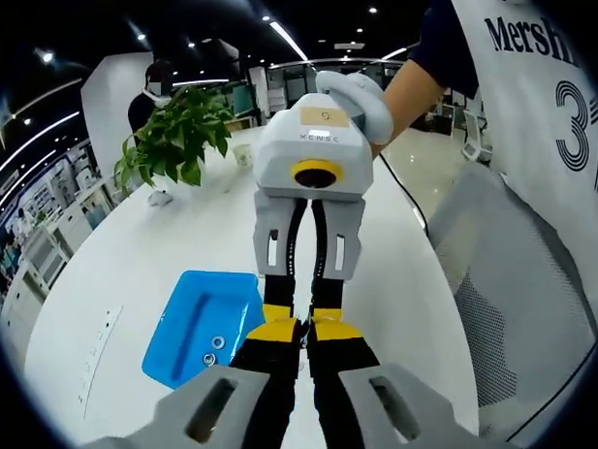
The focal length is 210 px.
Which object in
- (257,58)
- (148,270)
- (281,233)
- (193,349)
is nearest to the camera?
(281,233)

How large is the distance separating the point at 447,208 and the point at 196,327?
0.45m

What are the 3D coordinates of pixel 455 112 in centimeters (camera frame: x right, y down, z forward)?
(403.2, -293.4, 352.9)

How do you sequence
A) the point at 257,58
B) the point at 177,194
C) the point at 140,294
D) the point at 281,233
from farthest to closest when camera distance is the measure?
1. the point at 257,58
2. the point at 177,194
3. the point at 140,294
4. the point at 281,233

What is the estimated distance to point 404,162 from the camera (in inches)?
98.86

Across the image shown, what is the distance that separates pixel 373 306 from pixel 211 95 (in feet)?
2.09

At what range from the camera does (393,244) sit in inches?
12.69

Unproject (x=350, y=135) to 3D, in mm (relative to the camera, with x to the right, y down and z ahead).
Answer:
(26, -45, 94)

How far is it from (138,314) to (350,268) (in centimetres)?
36.5

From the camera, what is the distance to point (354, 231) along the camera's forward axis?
0.15 metres

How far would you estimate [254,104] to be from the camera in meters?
1.50

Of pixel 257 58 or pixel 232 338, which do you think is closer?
pixel 232 338

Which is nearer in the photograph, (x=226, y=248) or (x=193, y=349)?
(x=193, y=349)

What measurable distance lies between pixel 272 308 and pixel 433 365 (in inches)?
7.97

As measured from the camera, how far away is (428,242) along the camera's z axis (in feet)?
1.02

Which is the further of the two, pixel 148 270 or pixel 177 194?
pixel 177 194

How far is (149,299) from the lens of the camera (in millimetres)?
282

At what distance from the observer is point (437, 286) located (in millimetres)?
240

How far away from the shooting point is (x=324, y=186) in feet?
0.38

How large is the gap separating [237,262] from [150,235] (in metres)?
0.32

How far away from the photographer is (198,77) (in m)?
3.75

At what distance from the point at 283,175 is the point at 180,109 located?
0.55 metres

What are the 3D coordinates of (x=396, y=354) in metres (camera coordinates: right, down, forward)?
(0.112, 0.150, 0.181)
